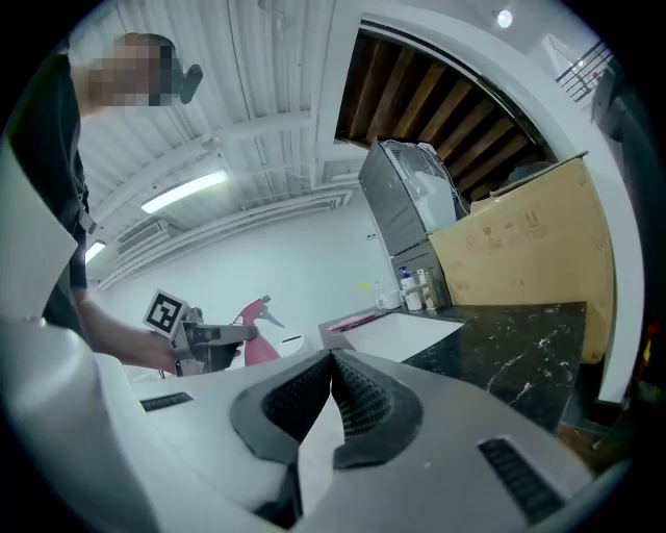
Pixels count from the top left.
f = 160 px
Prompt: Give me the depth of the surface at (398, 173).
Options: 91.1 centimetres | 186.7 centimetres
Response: 91.1 centimetres

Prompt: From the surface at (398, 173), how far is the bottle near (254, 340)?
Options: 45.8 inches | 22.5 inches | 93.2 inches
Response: 45.8 inches

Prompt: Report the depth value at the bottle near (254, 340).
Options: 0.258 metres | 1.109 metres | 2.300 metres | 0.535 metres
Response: 0.258 metres

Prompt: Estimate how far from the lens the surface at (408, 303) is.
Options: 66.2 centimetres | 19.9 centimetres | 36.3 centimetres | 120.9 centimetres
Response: 66.2 centimetres

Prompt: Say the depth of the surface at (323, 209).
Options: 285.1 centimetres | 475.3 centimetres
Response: 285.1 centimetres

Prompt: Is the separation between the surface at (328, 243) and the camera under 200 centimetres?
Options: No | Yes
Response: No

